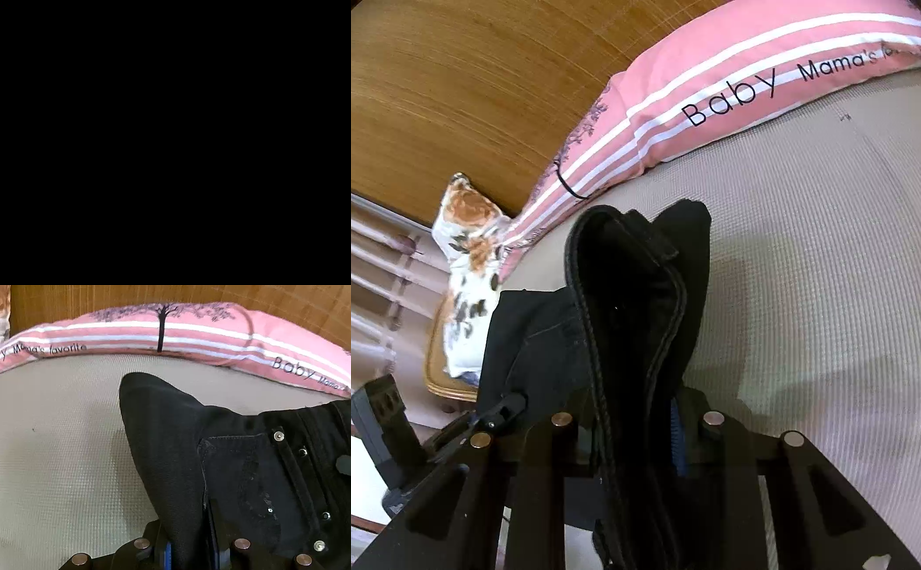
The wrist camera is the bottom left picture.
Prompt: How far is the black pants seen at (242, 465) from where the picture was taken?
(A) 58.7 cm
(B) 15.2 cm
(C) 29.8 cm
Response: (B)

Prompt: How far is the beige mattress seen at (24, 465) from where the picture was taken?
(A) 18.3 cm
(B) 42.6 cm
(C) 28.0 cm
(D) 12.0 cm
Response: (A)

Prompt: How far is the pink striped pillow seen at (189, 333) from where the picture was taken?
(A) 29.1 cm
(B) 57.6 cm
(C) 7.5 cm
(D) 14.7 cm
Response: (A)

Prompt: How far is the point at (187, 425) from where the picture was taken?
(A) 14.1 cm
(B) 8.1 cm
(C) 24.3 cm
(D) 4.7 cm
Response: (A)

